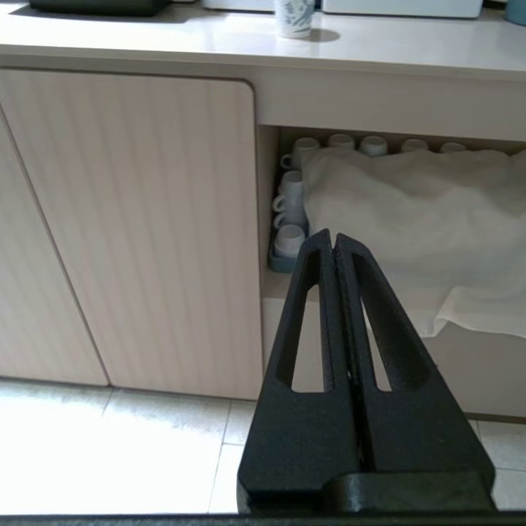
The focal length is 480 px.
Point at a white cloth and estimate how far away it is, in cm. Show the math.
Position in the image: (474, 233)
Edges: (476, 331), (477, 150)
Span in the image = sqrt((477 - 476)^2 + (331 - 150)^2) = 181 px
True span ≈ 38.3 cm
Depth = focal length * true span / span in the image = 480 * 38.3 / 181 = 101.6 cm
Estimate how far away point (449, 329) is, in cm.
100.4
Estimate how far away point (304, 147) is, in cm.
104.6
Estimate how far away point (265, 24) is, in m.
0.778
